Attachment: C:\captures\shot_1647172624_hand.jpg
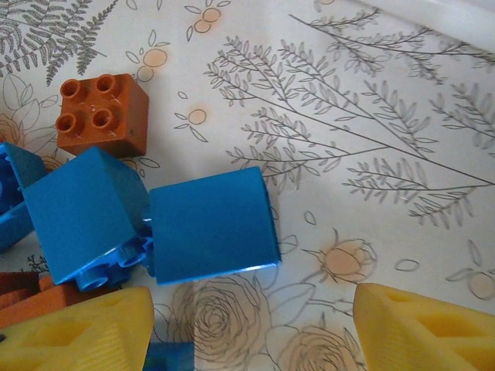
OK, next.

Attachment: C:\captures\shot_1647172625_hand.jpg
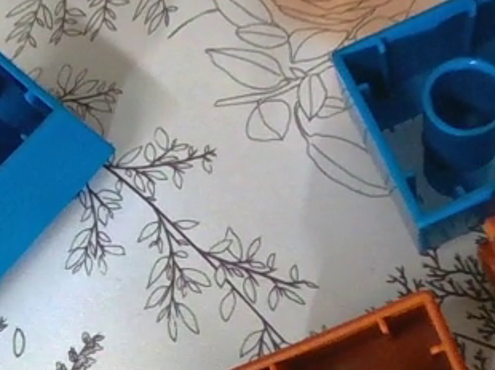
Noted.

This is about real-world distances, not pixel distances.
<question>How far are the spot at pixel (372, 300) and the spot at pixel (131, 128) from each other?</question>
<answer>approx. 6.0 centimetres</answer>
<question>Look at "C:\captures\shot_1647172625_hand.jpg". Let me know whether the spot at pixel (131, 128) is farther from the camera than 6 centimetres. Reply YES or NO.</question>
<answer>YES</answer>
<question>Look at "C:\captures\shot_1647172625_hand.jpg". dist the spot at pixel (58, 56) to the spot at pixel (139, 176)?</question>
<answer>approx. 3.6 centimetres</answer>
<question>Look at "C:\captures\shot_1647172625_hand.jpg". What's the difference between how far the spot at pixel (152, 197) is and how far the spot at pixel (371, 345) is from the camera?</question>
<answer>approx. 3.0 centimetres</answer>
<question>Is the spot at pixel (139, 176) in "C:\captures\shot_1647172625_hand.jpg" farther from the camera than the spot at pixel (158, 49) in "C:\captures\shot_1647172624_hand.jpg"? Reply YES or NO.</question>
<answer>NO</answer>
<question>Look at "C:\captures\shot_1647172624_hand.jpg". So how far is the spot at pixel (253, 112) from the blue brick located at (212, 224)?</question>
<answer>approx. 6.4 centimetres</answer>
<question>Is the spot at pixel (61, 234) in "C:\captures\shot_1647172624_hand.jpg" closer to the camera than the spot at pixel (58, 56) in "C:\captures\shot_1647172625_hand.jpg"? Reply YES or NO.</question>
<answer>YES</answer>
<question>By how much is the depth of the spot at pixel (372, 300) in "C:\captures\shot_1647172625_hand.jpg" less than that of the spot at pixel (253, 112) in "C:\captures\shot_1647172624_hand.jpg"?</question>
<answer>3.2 centimetres</answer>
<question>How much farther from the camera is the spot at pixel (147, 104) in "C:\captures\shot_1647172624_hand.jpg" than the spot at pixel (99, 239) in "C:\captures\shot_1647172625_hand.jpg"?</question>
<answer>2.1 centimetres</answer>
